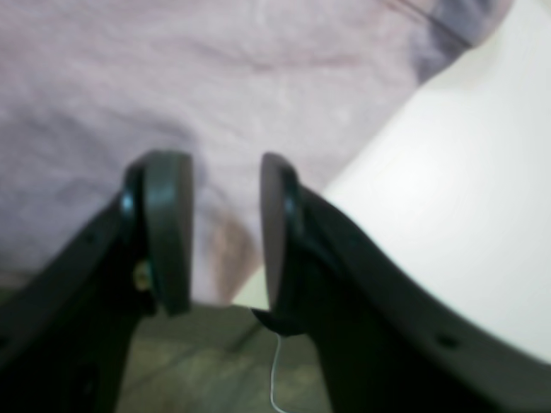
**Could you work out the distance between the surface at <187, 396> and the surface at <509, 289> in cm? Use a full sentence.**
The Euclidean distance from the surface at <187, 396> to the surface at <509, 289> measures 101 cm.

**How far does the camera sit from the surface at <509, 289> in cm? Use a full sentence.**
In camera coordinates, the surface at <509, 289> has a depth of 19 cm.

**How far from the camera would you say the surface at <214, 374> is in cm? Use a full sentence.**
The surface at <214, 374> lies at roughly 101 cm from the camera.

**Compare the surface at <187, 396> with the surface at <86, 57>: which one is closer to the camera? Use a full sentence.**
From the camera's viewpoint, the closer of the surface at <187, 396> and the surface at <86, 57> is the surface at <86, 57>.

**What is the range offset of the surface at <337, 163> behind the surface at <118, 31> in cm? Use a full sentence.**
The depth of the surface at <337, 163> exceeds that of the surface at <118, 31> by 3 cm.

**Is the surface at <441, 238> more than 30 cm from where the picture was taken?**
no

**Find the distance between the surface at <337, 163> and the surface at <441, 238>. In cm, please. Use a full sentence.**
distance from the surface at <337, 163> to the surface at <441, 238> is roughly 6 cm

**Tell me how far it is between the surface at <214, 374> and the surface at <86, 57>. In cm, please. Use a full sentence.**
Measured point to point, the surface at <214, 374> and the surface at <86, 57> are 102 cm apart.

